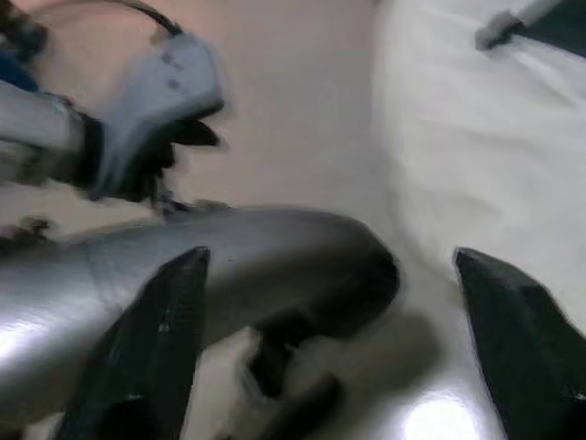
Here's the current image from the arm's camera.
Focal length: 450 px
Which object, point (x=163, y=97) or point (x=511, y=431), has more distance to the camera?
Point (x=163, y=97).

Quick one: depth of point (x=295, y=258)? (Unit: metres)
0.28 metres.

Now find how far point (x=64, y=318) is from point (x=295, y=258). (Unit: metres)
0.13 metres.

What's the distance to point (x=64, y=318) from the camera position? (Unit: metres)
0.21 metres.

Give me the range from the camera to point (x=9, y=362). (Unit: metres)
0.20 metres.

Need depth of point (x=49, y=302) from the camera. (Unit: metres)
0.21 metres.

